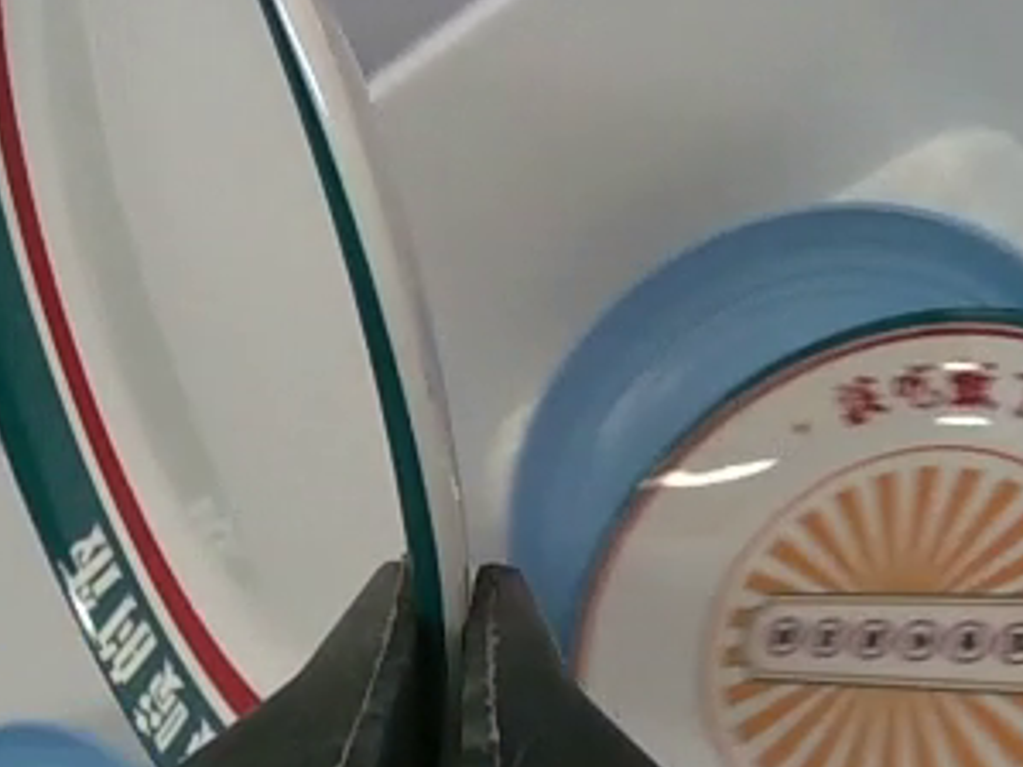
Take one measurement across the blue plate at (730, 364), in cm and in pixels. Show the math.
True size: about 17.8 cm
Edges: (511, 526), (974, 227)
Size in the image = sqrt((974 - 511)^2 + (526 - 227)^2) = 551 px
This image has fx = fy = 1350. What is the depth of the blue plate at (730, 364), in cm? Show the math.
Depth = focal length * true size / size in the image = 1350 * 17.8 / 551 = 43.6 cm
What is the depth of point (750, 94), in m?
0.462
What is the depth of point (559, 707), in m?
0.102
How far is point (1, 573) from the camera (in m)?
0.710
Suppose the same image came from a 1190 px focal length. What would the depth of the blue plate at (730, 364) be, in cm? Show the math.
Depth = focal length * true size / size in the image = 1190 * 17.8 / 551 = 38.4 cm
